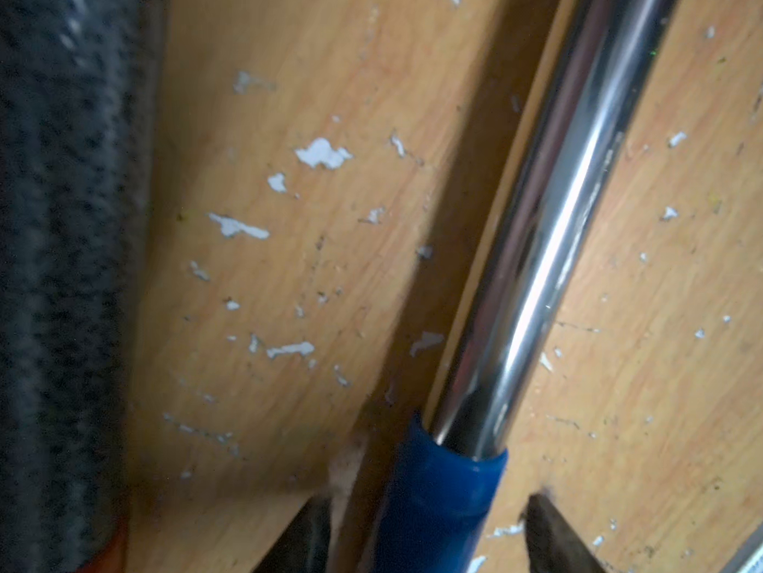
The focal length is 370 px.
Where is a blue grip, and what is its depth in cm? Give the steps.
Pixel: (439, 513)
Edge pixels: (375, 520), (472, 556)
Size in pixels = sqrt((472 - 375)**2 + (556 - 520)**2) = 103 px
True size ~ 2.4 cm
Distance = focal length * true size / size in pixels = 370 * 2.4 / 103 = 8.6 cm
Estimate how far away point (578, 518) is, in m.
0.12
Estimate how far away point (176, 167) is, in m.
0.08
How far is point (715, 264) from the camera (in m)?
0.11
